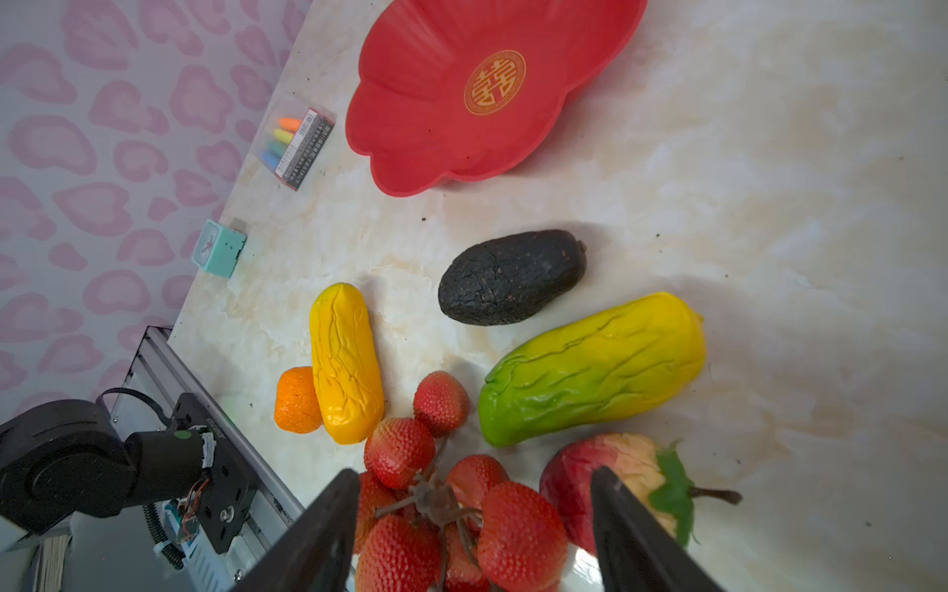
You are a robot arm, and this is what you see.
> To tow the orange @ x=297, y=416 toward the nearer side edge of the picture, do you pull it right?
no
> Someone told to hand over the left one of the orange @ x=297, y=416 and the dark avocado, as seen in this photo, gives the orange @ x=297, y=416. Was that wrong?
no
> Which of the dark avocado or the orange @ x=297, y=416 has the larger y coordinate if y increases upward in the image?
the dark avocado
